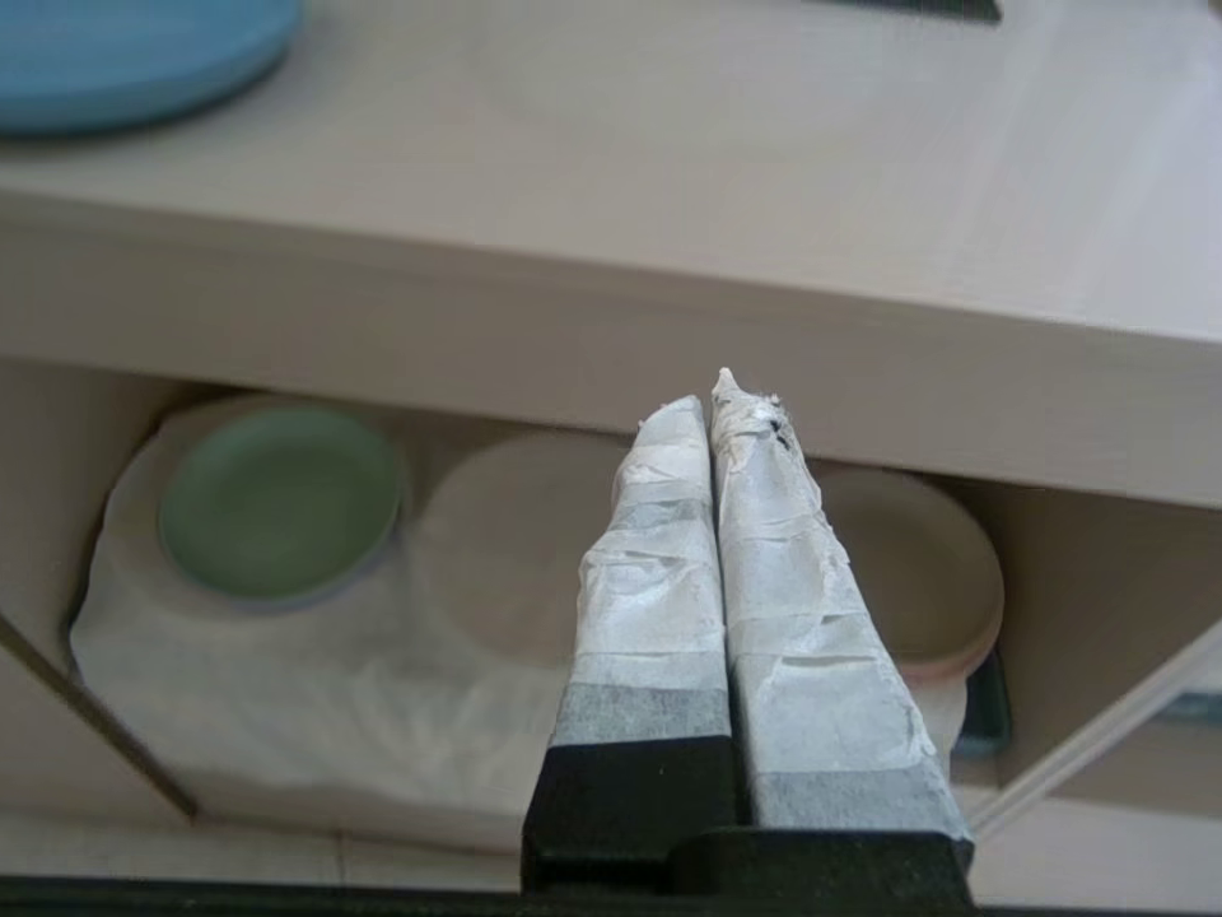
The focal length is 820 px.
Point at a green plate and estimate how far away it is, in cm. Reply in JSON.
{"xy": [276, 504], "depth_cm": 72.2}
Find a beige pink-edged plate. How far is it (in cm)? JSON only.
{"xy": [932, 573], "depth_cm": 73.0}
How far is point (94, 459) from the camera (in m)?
0.68
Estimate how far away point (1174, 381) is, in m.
0.32
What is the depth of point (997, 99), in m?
0.42
